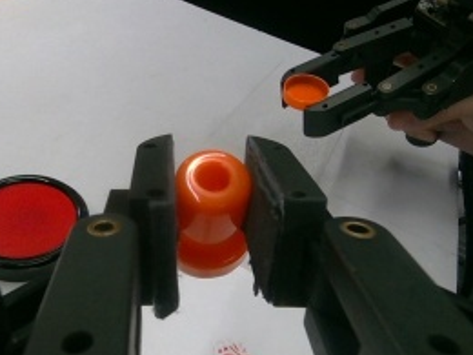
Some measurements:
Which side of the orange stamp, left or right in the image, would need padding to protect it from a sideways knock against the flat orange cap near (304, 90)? Right.
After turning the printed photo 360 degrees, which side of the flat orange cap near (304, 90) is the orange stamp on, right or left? Left.
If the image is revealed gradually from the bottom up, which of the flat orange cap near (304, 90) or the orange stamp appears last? The flat orange cap.
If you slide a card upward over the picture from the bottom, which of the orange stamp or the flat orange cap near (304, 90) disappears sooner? The orange stamp.
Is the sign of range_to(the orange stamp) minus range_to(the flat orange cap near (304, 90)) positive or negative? Negative.
